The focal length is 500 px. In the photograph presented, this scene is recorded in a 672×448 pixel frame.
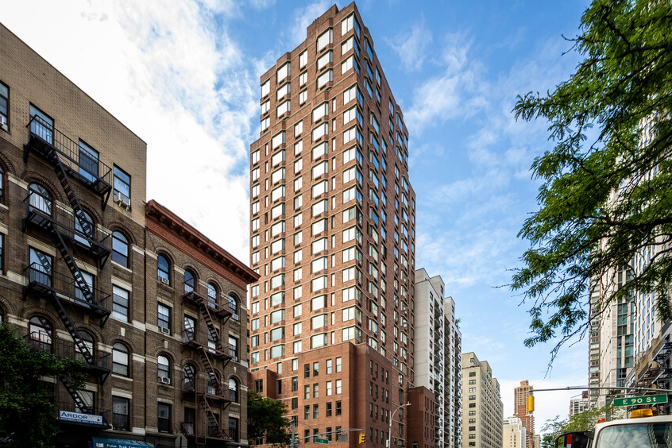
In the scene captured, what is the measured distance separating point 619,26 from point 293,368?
65984 mm

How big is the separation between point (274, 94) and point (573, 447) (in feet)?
253

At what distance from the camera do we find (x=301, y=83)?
75908 mm

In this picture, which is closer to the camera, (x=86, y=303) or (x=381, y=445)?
(x=86, y=303)

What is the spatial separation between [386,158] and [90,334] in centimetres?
5854

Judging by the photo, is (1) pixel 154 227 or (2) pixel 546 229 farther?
(1) pixel 154 227

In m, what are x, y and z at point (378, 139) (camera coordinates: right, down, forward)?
(6.31, -12.54, 74.75)

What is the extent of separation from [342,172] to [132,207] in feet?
127

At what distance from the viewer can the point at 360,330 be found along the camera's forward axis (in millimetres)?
63280

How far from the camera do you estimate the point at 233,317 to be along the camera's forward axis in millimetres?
39217

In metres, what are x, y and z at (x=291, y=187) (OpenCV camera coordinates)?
(-6.57, -5.25, 73.31)

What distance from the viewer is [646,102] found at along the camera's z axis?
6.16 m

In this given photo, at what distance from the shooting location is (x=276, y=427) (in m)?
51.4

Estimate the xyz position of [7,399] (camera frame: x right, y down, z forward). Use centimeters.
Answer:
(-1102, 591, 1663)

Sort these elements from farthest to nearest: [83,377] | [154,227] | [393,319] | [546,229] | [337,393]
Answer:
[393,319], [337,393], [154,227], [83,377], [546,229]

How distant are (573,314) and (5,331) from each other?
744 inches

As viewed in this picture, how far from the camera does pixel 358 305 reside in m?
63.4

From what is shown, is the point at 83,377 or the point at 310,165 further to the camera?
the point at 310,165

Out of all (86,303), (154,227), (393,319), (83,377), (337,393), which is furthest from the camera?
(393,319)

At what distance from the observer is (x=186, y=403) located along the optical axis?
106ft

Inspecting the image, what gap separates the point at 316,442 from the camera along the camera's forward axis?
59.9 m

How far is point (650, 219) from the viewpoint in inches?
269

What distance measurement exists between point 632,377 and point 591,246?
83.9 meters
